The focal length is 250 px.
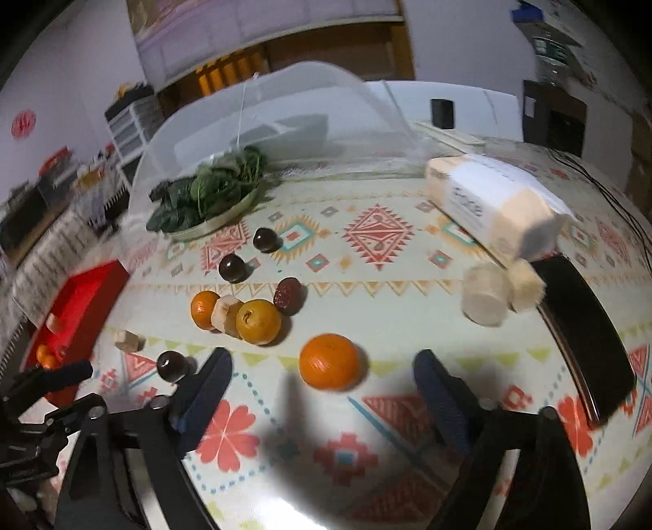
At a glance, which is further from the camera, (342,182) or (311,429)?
(342,182)

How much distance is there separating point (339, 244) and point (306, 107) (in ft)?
0.939

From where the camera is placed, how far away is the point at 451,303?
0.175 meters

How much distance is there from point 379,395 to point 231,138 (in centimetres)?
51.7

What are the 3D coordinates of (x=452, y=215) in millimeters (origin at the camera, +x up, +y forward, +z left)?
(69, 231, -136)

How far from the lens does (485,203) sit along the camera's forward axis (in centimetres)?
17.5

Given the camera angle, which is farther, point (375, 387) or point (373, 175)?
point (373, 175)

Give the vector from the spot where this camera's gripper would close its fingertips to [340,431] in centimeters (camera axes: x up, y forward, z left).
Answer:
(-5.4, 0.1, -1.0)

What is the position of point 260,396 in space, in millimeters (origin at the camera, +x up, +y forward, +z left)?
(-79, 155, 43)

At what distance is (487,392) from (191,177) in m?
0.438

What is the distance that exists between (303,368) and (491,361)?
0.127 meters

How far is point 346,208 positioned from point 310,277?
0.116 metres

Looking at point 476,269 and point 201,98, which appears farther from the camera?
point 201,98

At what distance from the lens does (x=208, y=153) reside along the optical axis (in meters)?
0.462

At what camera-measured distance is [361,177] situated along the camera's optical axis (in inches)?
13.50

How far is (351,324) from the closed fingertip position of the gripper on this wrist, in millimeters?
58

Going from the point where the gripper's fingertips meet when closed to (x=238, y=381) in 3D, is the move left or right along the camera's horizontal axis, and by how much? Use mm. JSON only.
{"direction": "left", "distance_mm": 62}

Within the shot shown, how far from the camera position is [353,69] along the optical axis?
38.98 inches

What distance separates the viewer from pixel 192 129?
1.417 ft

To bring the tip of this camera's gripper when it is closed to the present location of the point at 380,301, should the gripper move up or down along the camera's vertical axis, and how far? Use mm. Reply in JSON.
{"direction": "up", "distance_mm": 21}

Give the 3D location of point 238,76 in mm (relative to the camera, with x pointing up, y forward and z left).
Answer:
(1261, 1086, 515)

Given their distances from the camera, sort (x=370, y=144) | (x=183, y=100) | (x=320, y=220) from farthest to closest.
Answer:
(x=183, y=100)
(x=370, y=144)
(x=320, y=220)

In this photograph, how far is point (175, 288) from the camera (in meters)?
0.255

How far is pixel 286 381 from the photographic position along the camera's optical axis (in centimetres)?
16.0

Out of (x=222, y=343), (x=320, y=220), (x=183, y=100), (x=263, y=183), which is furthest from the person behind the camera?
(x=183, y=100)

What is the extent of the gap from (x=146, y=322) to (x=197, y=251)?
11.6cm

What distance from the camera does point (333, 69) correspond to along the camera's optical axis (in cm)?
30.4
